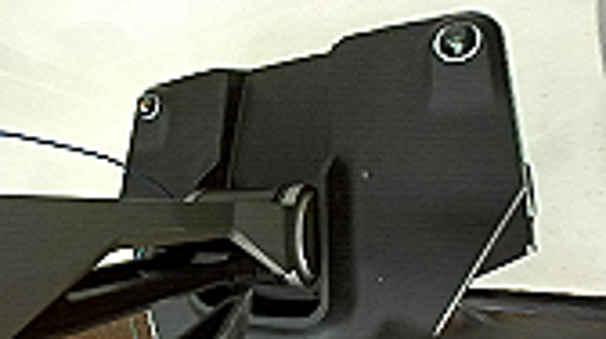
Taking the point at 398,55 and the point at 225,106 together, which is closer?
the point at 398,55

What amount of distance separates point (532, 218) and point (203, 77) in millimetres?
545

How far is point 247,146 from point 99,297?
1.260 feet

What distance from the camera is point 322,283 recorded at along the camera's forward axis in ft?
1.257

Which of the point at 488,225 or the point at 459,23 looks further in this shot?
the point at 459,23

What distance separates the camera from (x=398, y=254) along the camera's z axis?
15.30 inches

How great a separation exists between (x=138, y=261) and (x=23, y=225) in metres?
0.159

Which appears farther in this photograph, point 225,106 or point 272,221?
point 225,106

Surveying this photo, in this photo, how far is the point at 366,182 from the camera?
0.420 metres

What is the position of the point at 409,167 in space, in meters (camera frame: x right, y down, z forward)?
(0.133, -0.002, 0.409)

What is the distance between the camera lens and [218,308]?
0.439 feet

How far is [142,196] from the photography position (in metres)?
0.586

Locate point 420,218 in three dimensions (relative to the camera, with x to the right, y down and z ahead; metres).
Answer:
(0.140, 0.059, 0.391)

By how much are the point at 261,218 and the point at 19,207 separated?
19.7cm

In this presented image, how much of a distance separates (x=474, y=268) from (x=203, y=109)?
1.567ft

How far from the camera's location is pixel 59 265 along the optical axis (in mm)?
159

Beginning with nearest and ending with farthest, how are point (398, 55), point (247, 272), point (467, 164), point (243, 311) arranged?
1. point (243, 311)
2. point (247, 272)
3. point (467, 164)
4. point (398, 55)

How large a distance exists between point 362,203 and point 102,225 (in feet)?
0.982

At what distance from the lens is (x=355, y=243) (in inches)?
15.95

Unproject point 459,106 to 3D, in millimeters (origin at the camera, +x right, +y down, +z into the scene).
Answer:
(194, -79, 405)

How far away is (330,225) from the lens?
0.417 m

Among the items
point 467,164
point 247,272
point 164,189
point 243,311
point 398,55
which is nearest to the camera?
point 243,311

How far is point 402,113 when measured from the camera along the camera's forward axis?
1.400ft
